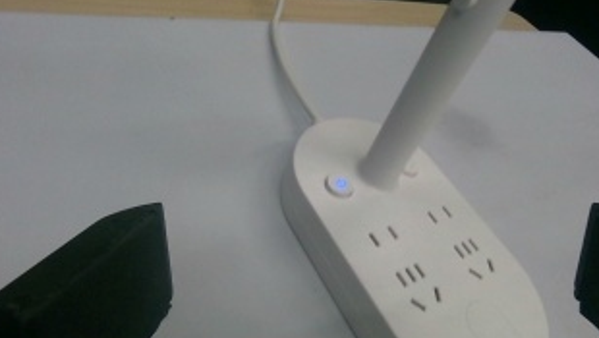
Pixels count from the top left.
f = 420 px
From the camera, how far is the lit blue button seen at (341, 186)? Round it. approx. 0.22 m
does the camera sit more than 0.2 m from pixel (484, 201)
Answer yes or no. yes
How long would a straight line from the lit blue button seen at (341, 186) to pixel (456, 207) be? Round it. approx. 0.07 m
How far away from the viewer does pixel (389, 282) sit? Round it. approx. 0.19 m
I'm trying to figure out if pixel (507, 26) or pixel (221, 172) is closer to the camera. Which? pixel (221, 172)
Which is nearer in depth, pixel (456, 207) or pixel (513, 317)? pixel (513, 317)
